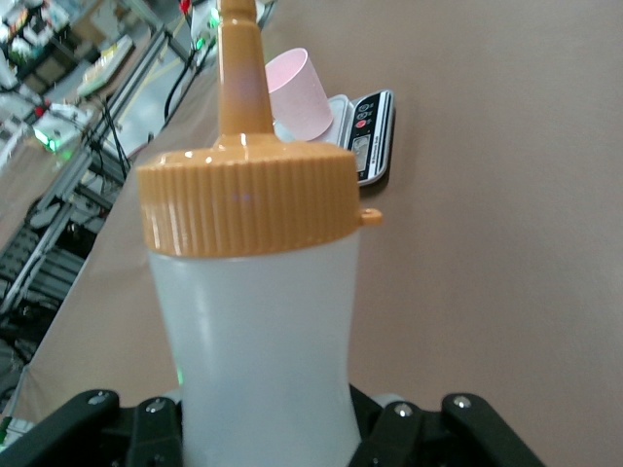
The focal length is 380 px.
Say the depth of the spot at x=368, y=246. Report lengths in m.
About 0.372 m
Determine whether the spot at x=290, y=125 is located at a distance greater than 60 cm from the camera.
No
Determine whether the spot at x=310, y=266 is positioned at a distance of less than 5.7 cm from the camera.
No
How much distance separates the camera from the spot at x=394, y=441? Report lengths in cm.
About 9.4 cm
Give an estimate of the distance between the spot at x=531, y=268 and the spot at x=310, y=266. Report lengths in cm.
About 25.6 cm
